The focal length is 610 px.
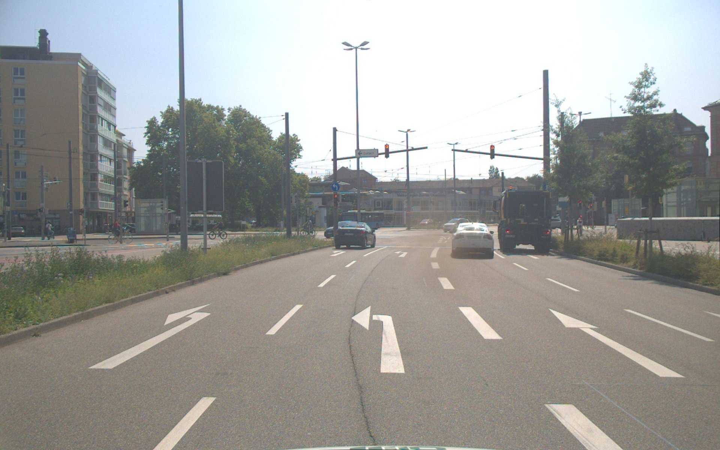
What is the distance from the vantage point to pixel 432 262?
22668mm

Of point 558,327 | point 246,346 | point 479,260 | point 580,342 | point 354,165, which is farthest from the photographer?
point 354,165

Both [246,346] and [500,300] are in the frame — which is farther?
[500,300]

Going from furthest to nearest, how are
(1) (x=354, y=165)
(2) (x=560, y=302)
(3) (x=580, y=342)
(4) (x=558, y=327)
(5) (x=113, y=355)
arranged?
(1) (x=354, y=165) → (2) (x=560, y=302) → (4) (x=558, y=327) → (3) (x=580, y=342) → (5) (x=113, y=355)

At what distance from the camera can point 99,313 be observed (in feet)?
31.6

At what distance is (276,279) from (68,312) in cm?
695

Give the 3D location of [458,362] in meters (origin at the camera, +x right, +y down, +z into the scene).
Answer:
(1.01, 1.47, 6.61)

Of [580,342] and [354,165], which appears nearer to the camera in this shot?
[580,342]

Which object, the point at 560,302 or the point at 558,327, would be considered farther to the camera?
the point at 560,302

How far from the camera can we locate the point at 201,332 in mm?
8353

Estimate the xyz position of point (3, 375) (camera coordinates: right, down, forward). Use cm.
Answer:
(-353, 143, 591)

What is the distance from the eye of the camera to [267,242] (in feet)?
93.6

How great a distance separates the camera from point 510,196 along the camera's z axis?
31.5 metres

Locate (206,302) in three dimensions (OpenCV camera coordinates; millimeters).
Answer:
(-3000, 1452, 11358)

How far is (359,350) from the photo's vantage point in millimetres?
7202

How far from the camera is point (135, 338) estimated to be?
7.80 metres

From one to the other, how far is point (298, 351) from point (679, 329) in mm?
5771

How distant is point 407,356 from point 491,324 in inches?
102

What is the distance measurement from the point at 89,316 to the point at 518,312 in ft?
22.9

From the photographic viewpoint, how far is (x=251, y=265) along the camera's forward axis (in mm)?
19617

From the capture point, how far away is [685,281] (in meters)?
15.4

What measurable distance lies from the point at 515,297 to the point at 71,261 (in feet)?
29.5

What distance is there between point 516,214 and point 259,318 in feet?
77.1
